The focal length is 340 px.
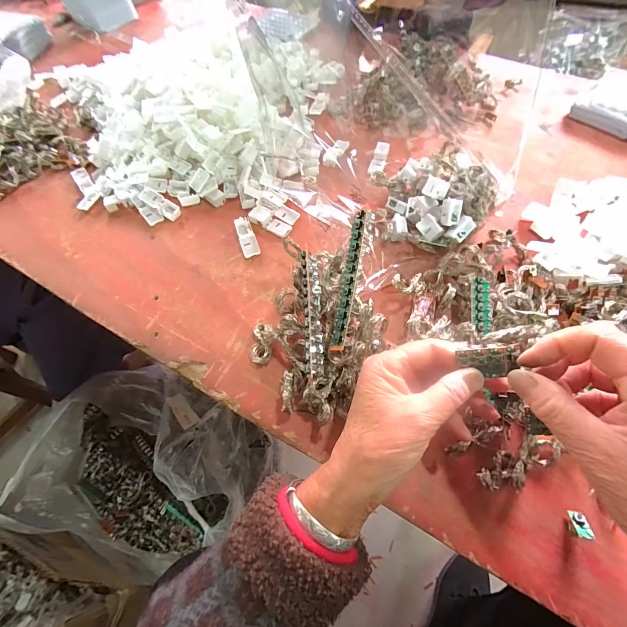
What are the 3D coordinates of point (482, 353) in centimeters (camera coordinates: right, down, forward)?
(11.2, 2.6, 22.5)

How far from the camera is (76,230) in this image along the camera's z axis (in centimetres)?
45.5

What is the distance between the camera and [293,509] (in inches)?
8.85

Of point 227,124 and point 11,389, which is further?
point 11,389

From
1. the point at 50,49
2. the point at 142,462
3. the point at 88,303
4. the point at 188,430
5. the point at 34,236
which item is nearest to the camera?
the point at 88,303

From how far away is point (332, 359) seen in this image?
0.961 ft

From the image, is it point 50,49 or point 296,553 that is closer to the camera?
point 296,553

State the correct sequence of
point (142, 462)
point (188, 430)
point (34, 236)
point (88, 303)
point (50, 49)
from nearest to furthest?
point (88, 303), point (34, 236), point (188, 430), point (142, 462), point (50, 49)

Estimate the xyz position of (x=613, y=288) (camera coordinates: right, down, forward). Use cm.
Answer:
(27.7, -2.3, 31.5)

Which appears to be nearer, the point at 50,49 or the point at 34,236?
the point at 34,236

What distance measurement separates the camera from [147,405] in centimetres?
65.7

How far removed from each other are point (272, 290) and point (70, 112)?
0.53m

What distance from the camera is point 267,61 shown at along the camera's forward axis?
550mm

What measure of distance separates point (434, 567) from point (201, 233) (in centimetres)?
75.9

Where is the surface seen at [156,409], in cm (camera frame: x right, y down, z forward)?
(-30.0, 18.3, 65.4)

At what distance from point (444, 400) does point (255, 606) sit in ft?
0.57

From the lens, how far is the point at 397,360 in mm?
230

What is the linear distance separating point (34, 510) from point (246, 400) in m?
0.50

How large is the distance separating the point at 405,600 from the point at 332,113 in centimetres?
89.2

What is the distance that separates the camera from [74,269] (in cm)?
41.0

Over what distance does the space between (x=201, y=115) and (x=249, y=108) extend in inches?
2.78

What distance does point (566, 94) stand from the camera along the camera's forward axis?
21.01 inches

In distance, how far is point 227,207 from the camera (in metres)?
0.45
